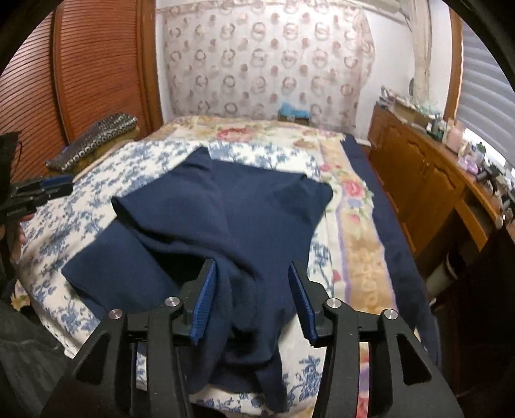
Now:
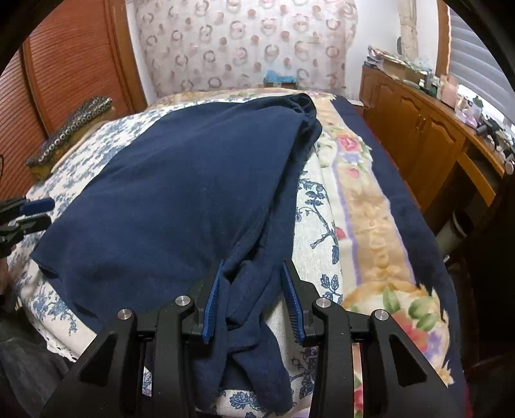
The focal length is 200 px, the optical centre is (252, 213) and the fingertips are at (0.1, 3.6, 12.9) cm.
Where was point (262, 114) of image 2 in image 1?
[281, 180]
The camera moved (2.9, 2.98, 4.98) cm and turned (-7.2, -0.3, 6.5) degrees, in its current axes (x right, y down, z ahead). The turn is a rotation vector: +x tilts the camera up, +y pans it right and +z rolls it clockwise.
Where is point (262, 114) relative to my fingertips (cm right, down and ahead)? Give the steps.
Match in image 1: (281, 180)
Lens distortion: too large to triangulate
Depth by eye ≈ 20.5 cm
Right of the camera ≈ 1.1 cm
Down from the camera ≈ -11.2 cm
From the fingertips = (right, down, depth) − fingertips = (1.1, -11.2, 20.5) − (0.1, 3.6, 12.9) = (1.0, -14.8, 7.6) cm
Between the fingers? no
